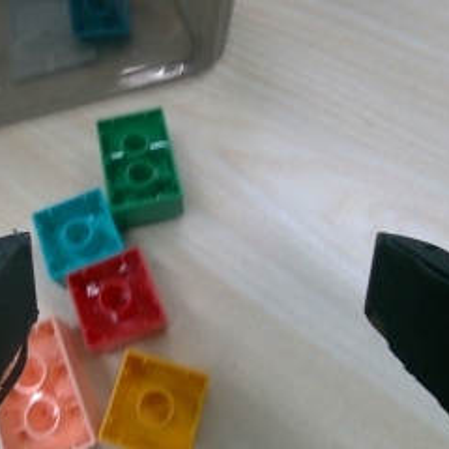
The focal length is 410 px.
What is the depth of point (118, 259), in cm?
16.3
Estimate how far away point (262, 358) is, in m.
0.165
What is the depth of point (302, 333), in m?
0.168
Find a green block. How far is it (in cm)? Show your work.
Location: (141, 169)
Opposite edges: (127, 114), (151, 222)
Span in pixels = √((151 − 127)² + (222 − 114)²) = 111 px
Actual span ≈ 5.2 cm
Depth = focal length × actual span ÷ span in pixels = 410 × 5.2 ÷ 111 = 19.2 cm
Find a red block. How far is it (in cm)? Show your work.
Location: (113, 287)
Opposite edges: (80, 315), (153, 286)
Span in pixels = √((153 − 80)² + (315 − 286)²) = 79 px
Actual span ≈ 3.1 cm
Depth = focal length × actual span ÷ span in pixels = 410 × 3.1 ÷ 79 = 16.1 cm
